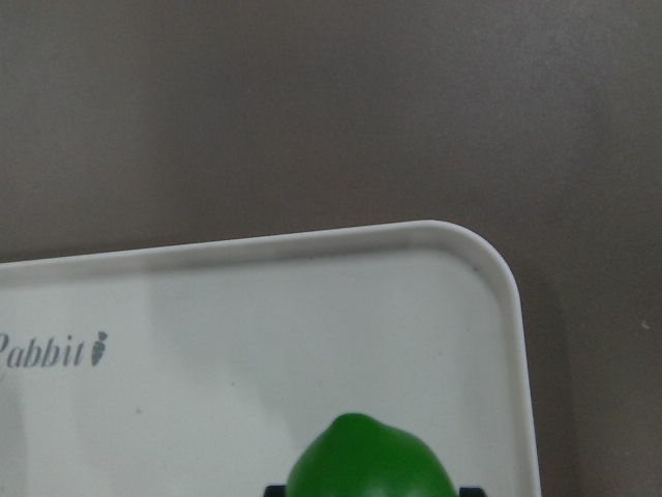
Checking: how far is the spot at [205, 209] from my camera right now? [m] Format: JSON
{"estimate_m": 0.230}
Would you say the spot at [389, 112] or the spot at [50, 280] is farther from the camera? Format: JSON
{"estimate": "spot at [50, 280]"}
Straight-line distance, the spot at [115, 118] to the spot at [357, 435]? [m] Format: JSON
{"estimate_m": 0.199}
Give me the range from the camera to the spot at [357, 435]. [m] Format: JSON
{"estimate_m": 0.149}
